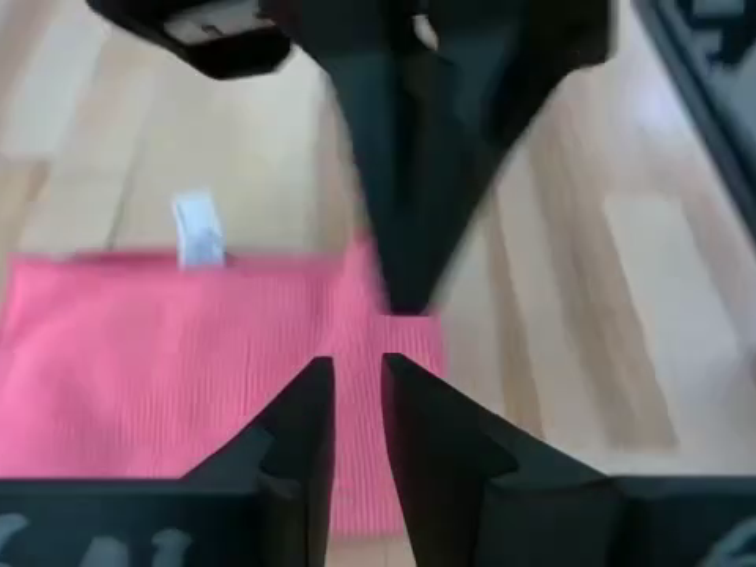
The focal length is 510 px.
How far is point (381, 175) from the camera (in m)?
0.106
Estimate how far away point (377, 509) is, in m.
0.161
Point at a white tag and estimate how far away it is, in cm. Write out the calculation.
Position in the image: (199, 229)
Edge pixels: (179, 232), (219, 226)
Size in pixels = √((219 - 179)² + (232 - 226)²) = 40 px
Real size ≈ 1.8 cm
Depth = focal length × real size / size in pixels = 510 × 1.8 / 40 = 22.9 cm
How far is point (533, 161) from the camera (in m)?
0.235
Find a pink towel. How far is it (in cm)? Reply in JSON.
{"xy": [142, 353], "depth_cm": 19.7}
